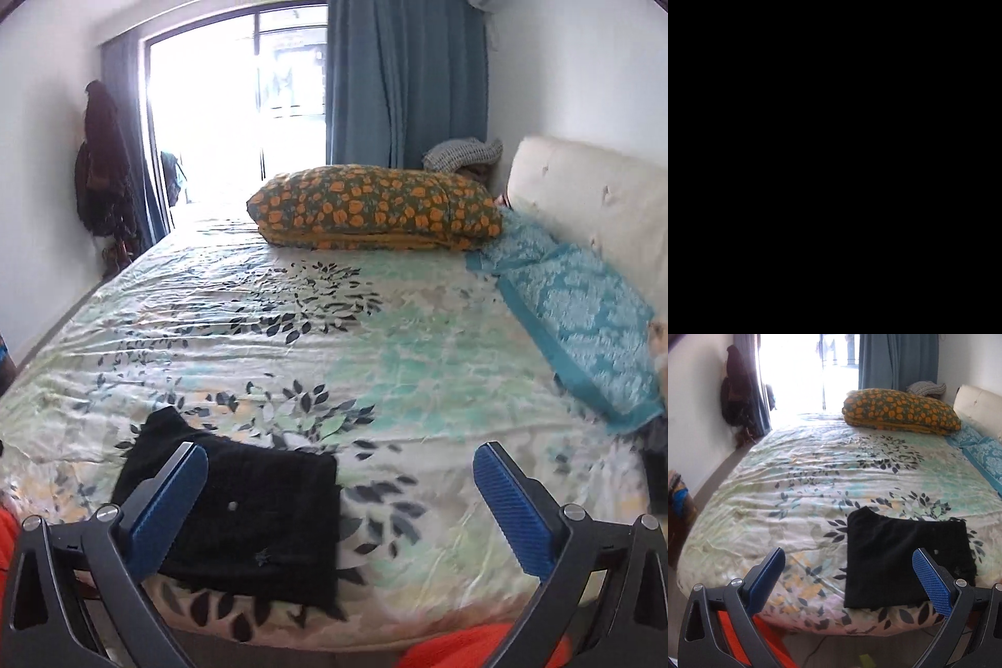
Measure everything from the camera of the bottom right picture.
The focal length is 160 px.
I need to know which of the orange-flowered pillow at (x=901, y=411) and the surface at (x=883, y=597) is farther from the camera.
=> orange-flowered pillow at (x=901, y=411)
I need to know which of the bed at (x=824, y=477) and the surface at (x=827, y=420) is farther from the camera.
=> surface at (x=827, y=420)
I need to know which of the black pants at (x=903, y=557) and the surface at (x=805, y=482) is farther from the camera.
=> surface at (x=805, y=482)
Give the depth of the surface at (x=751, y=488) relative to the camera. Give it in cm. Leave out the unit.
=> 61.1
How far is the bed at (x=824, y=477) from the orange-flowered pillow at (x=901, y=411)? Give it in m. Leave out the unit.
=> 0.793
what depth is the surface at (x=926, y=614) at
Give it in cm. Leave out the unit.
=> 23.7
